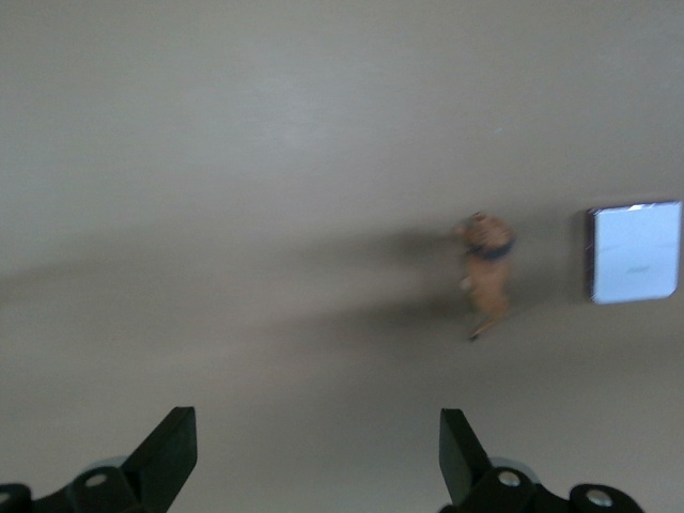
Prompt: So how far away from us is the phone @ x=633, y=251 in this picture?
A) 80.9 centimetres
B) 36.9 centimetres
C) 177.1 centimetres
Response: B)

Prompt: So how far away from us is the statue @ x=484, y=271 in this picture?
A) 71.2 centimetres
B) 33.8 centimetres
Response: B)

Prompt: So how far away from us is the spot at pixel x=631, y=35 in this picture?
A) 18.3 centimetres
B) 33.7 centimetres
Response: B)

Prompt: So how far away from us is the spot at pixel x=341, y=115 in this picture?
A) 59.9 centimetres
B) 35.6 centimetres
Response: B)

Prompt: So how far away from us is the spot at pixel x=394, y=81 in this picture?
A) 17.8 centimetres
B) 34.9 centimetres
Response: B)

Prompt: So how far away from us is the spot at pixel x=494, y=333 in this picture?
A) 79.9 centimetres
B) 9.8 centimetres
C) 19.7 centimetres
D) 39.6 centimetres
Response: D)

